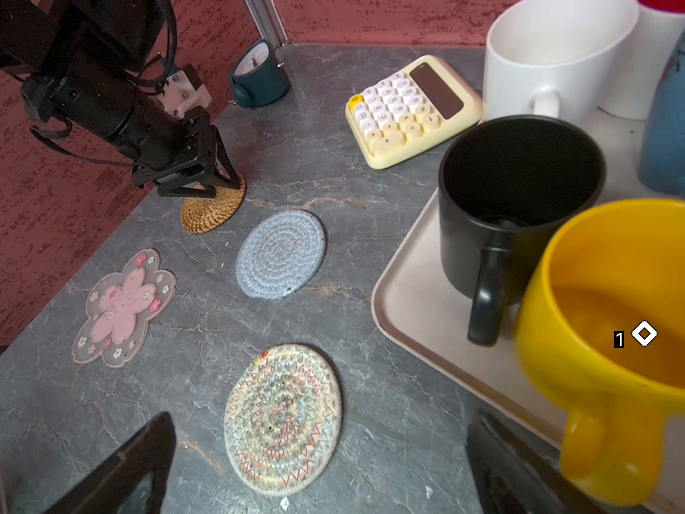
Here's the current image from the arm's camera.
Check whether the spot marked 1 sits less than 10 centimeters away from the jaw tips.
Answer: No
